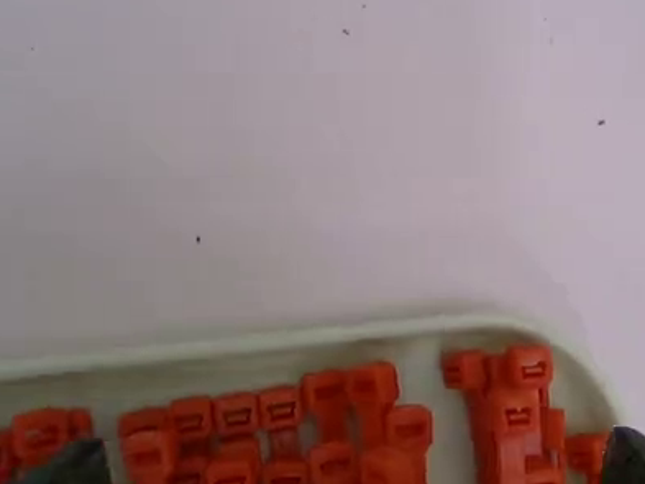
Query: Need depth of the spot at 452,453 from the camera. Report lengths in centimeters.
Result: 14.1 centimeters.
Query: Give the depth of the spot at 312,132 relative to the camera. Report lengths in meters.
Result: 0.154 meters.
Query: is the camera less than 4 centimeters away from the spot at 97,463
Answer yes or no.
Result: No.
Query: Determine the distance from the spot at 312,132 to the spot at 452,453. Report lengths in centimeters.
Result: 8.1 centimeters.
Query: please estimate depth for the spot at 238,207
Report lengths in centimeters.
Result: 14.8 centimeters.
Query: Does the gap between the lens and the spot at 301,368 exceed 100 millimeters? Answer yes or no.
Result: Yes.
